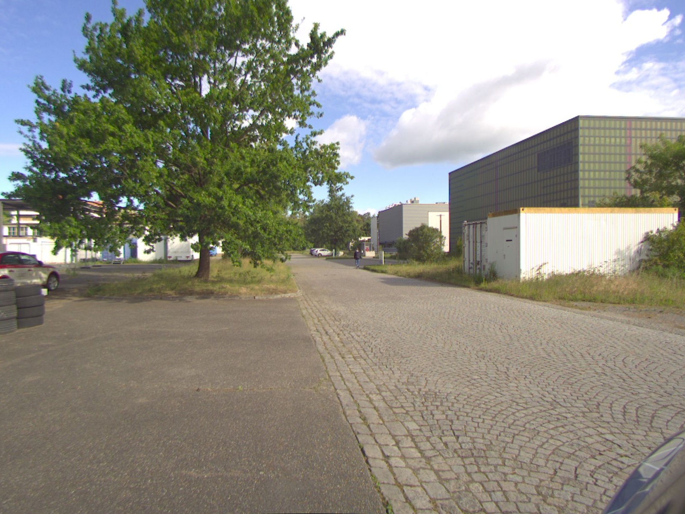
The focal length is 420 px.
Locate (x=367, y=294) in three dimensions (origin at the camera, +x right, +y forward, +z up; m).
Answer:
(0.78, 13.80, -1.18)

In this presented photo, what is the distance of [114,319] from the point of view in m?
8.85

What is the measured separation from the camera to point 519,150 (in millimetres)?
38691

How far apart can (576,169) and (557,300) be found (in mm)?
23879

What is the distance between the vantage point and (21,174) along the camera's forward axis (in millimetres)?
11371

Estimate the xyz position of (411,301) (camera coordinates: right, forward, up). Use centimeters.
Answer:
(191, 1205, -119)

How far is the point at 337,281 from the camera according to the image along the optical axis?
1955cm

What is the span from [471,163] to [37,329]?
46.5 m

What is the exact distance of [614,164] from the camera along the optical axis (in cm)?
3169

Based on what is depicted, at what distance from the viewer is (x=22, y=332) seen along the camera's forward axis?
751 cm

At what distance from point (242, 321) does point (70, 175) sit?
27.9 ft

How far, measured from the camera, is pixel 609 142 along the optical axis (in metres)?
31.6

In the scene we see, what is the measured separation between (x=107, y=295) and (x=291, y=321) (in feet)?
25.0

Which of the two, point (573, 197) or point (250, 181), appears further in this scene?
point (573, 197)

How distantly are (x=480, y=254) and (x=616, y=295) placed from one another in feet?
24.1

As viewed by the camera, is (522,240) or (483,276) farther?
(483,276)

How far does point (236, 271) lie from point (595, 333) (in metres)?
15.1

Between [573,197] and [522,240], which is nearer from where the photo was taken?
[522,240]

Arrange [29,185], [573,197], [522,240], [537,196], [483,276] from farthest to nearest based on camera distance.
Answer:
[537,196]
[573,197]
[483,276]
[522,240]
[29,185]

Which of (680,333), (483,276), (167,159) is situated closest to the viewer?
(680,333)

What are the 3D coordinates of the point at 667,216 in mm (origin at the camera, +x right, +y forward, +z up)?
(11770, 16333, 1402)

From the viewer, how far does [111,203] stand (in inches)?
639

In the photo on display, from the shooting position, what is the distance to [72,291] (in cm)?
1447
